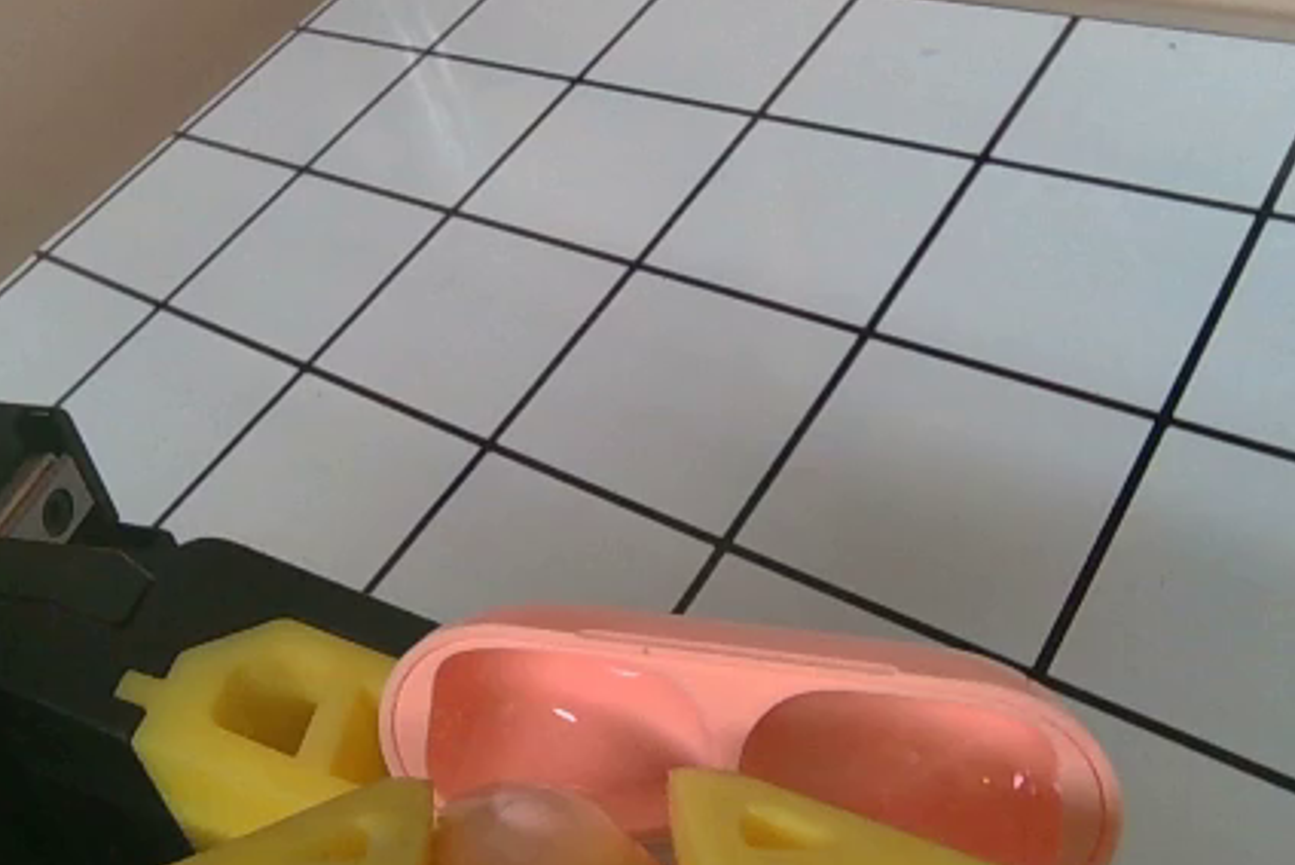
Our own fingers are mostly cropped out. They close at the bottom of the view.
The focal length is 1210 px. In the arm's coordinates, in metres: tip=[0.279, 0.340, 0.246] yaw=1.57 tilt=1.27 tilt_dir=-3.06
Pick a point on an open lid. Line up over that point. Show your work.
Open lid: pixel (771, 747)
Spot straight below the gripper: (551, 843)
Gap right in the picture ≈ 0.018 m
Gap up in the picture ≈ 0.009 m
Picture right, in the arm's axes = (cos(yaw), sin(yaw)) = (cos(1.57), sin(1.57)) = (0.001, 1.000)
Picture up, in the arm's axes = (-sin(yaw), cos(yaw)) = (-1.000, 0.001)
Move = gap right × picture right + gap up × picture up = 0.018 × (0.001, 1.000) + 0.009 × (-1.000, 0.001) = (-0.009, 0.018) m
New position = tip + move = (0.279, 0.340) + (-0.009, 0.018) = (0.270, 0.358) m
Distance to move = √((-0.009)² + 0.018²) = 0.02012 m
Lined up before the move (within 0.02 m)? 0.02012 ≥ 0.02, so no
